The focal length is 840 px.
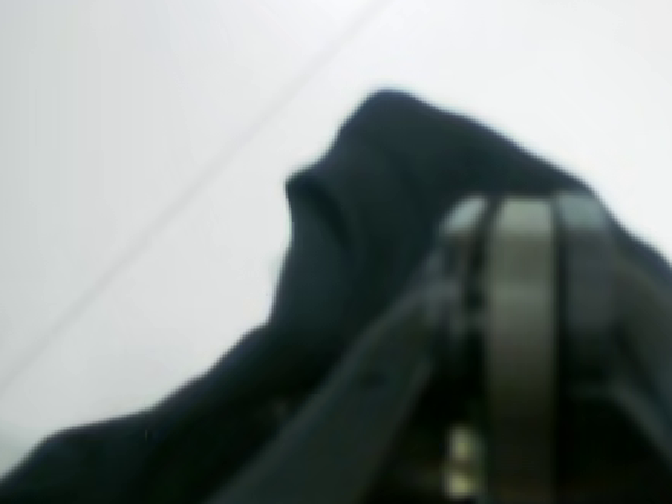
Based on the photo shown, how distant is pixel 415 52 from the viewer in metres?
0.28

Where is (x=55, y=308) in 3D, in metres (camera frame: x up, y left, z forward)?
(-0.021, 0.094, 0.325)

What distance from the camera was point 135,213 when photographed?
320 millimetres

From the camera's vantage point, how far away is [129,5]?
1.167 ft

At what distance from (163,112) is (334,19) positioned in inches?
2.86

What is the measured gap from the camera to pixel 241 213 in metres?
0.29

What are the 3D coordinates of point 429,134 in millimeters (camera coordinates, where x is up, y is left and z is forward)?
(35, -29, 254)

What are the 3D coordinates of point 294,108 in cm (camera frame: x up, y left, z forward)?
(4.8, 1.2, 29.7)

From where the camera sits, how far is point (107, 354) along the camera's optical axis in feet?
1.00

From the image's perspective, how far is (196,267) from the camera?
297 mm

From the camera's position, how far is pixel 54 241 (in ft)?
1.10

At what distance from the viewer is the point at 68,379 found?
1.023 ft

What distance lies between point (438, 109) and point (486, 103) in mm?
15

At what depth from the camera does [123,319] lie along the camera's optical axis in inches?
12.09
